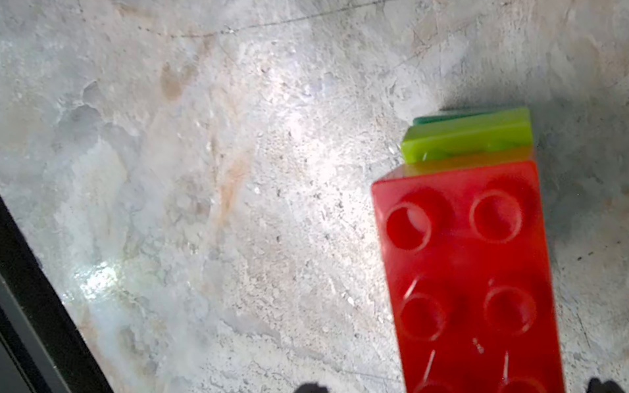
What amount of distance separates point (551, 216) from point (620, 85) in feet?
0.15

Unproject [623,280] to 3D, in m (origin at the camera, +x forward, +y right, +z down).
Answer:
(0.133, 0.105, 0.028)

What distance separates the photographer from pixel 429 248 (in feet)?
0.33

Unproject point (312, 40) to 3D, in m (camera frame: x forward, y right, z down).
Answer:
(0.158, 0.000, -0.051)

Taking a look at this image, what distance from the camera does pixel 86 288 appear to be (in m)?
0.22

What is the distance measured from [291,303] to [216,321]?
3.4 centimetres

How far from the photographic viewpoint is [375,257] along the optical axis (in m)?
0.17

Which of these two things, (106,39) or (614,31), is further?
(106,39)

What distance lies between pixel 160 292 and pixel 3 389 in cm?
9.2

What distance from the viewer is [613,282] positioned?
135 millimetres

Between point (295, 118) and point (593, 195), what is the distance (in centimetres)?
10.8

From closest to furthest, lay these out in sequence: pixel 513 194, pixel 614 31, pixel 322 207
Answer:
pixel 513 194, pixel 614 31, pixel 322 207

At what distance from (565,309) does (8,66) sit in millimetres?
228

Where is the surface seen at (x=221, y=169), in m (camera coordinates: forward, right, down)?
(0.185, -0.032, -0.010)

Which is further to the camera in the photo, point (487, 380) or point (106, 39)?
point (106, 39)

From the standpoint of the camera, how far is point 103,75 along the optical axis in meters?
0.19

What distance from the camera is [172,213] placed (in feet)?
0.65

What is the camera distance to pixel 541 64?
129 millimetres

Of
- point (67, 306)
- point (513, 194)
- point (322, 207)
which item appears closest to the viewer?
point (513, 194)

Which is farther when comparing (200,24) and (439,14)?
(200,24)

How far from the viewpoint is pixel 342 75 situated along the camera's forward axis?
0.515 feet

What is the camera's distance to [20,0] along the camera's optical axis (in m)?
0.20

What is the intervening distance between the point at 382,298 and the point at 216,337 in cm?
7.3
